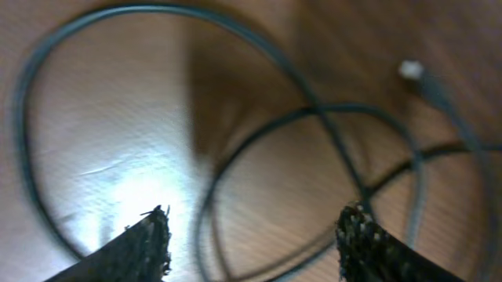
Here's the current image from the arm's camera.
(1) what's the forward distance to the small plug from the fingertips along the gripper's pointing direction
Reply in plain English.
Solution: In the gripper's forward direction, the gap from the tips to the small plug measures 0.067 m.
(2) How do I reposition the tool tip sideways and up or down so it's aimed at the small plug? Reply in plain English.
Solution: Before approaching the small plug, the arm must first move 0.087 m to the right and 0.048 m up.
